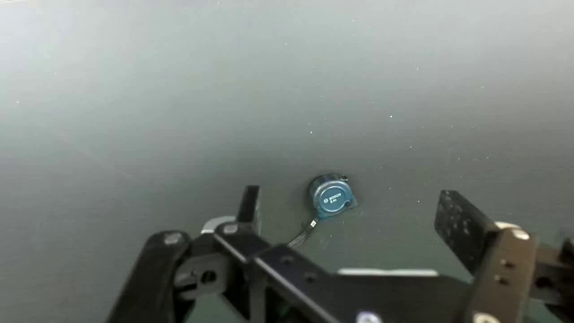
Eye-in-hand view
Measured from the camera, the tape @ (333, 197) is 47.3cm away.
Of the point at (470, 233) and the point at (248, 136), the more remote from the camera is the point at (248, 136).
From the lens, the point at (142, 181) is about 46.6cm away.
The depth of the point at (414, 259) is 57.3cm.
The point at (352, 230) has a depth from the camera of 53.8cm.
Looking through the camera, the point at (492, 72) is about 49.0cm away.
